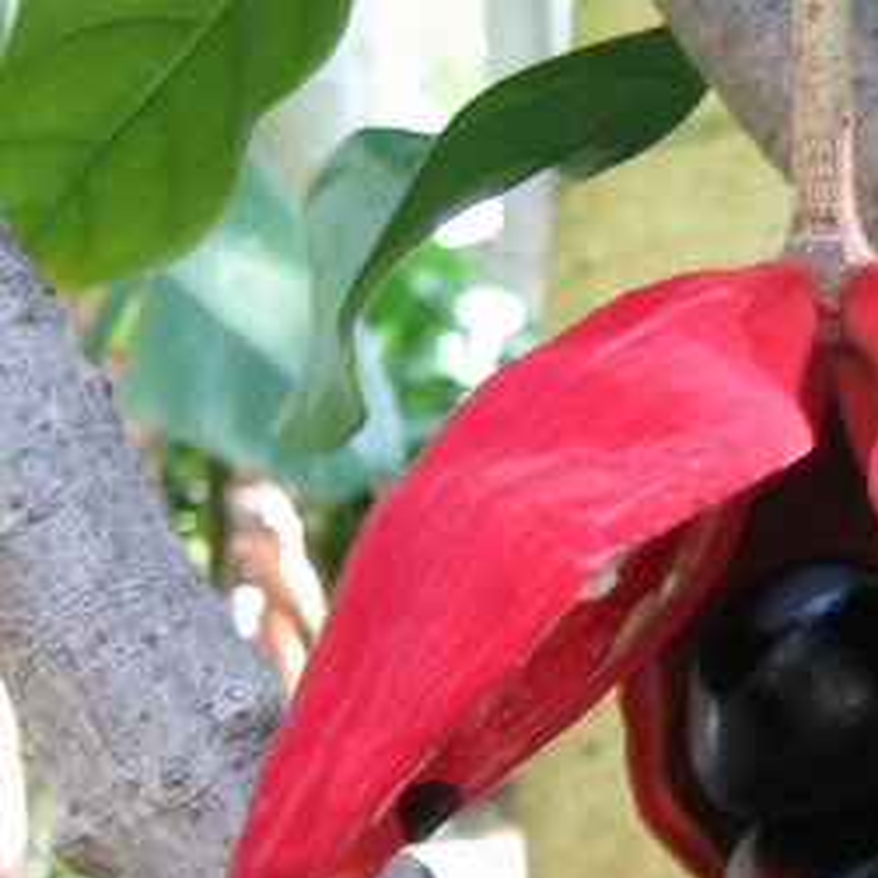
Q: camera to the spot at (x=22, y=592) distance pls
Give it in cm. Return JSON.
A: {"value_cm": 32.9}
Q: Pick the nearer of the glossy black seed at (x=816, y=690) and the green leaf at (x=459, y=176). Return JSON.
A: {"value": "glossy black seed"}
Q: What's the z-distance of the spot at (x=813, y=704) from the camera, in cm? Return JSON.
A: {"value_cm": 28.0}
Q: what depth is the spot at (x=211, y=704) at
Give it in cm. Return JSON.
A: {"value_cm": 33.0}
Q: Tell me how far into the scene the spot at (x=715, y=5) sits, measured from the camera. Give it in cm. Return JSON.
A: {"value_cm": 35.6}
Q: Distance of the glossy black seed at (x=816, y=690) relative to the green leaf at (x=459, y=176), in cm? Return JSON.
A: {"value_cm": 11.9}
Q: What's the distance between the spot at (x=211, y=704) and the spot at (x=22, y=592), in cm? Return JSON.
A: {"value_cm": 1.7}
